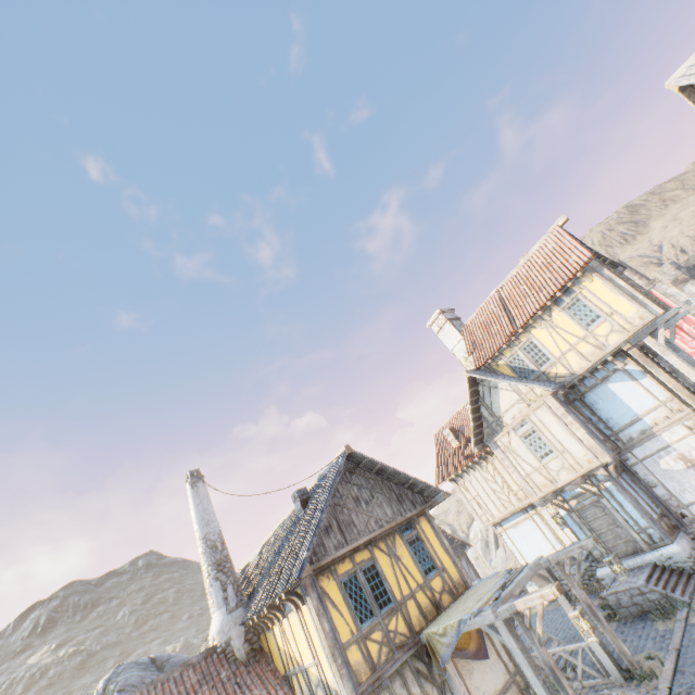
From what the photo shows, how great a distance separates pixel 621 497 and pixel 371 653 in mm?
10524

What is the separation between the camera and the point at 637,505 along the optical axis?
41.2 ft

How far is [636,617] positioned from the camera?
11.3m

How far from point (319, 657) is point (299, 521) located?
415 centimetres

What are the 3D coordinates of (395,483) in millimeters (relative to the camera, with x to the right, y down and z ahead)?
(1893, 5337, 13609)

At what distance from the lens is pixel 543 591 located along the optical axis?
773 centimetres

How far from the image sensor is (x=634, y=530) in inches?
499

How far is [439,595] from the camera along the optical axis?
1155 centimetres

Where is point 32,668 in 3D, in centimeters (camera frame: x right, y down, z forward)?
(-5753, 5852, 6338)

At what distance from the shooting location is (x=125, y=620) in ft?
258

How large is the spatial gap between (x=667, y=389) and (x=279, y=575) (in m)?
14.9

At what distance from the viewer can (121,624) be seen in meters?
77.1

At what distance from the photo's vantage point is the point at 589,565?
15289 millimetres

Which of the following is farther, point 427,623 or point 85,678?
point 85,678

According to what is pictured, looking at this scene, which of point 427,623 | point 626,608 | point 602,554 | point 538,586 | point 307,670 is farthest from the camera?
point 538,586

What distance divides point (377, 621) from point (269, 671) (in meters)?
4.37

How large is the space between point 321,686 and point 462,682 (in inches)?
153

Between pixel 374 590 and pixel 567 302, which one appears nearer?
pixel 374 590

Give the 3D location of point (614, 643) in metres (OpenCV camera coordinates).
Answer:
(6.93, 7.70, 9.04)

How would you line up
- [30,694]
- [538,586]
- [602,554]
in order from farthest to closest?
[30,694] > [538,586] > [602,554]

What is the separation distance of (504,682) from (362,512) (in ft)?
21.0

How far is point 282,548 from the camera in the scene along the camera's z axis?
12.9 meters
